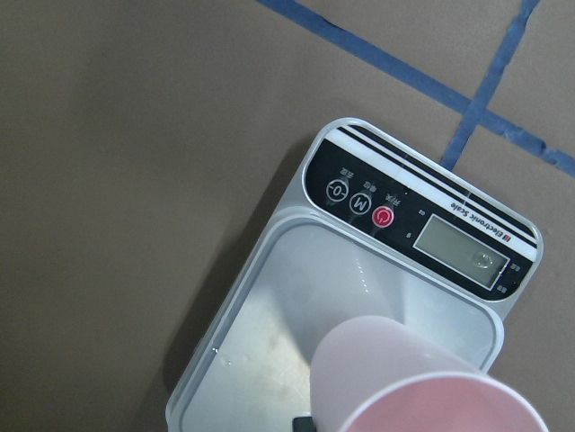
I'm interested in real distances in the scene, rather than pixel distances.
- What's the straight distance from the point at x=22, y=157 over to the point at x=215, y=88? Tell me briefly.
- Around 110 millimetres, point to point.
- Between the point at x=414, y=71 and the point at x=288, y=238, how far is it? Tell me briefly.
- Looks like 120 millimetres.
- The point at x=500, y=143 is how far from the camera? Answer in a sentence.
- I'd estimate 248 millimetres.
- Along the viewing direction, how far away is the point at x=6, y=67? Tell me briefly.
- About 218 millimetres from the camera.
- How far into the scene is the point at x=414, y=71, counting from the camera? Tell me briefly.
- Maybe 237 millimetres.
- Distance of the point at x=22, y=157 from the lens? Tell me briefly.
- 226 millimetres, roughly.
